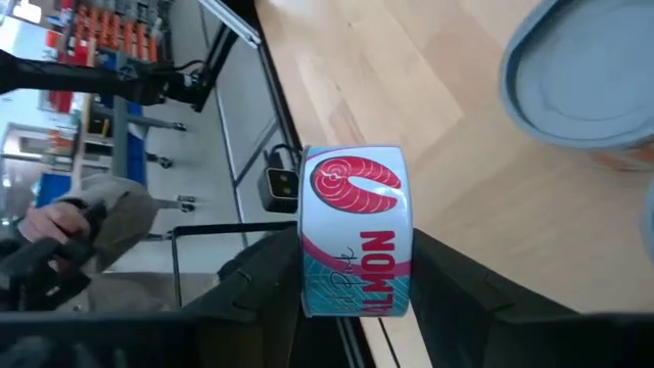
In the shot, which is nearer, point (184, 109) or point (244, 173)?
point (244, 173)

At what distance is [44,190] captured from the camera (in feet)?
8.559

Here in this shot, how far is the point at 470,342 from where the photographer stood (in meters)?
0.066

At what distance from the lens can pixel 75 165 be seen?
2867 mm

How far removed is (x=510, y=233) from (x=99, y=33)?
5244 mm

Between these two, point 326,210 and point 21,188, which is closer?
point 326,210

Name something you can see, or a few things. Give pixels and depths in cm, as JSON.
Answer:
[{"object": "salmon can", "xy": [356, 234], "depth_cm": 9.2}]

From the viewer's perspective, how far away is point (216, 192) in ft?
9.361

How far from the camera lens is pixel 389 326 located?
0.234 meters

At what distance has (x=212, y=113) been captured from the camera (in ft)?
10.286

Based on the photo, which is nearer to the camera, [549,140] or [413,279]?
[413,279]

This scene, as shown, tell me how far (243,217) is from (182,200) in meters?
1.330

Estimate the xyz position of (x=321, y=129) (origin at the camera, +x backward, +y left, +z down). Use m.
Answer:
(-0.407, 0.004, -0.065)

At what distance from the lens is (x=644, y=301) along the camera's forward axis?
13.5 centimetres

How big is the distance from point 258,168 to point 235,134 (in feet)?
1.768

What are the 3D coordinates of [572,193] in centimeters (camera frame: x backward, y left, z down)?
(-15.9, -12.0, 0.6)

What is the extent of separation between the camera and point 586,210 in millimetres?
154
